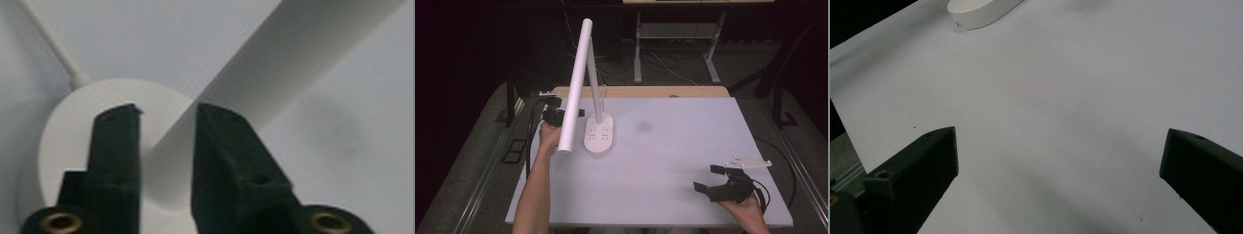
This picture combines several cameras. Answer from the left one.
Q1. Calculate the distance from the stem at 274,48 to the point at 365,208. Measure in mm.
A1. 195 millimetres

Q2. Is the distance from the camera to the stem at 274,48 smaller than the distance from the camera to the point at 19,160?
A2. yes

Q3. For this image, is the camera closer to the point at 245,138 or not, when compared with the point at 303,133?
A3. yes

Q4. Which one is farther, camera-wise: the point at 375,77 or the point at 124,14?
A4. the point at 375,77

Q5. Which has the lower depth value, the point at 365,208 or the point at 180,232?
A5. the point at 180,232

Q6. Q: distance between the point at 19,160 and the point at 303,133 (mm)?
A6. 178 millimetres

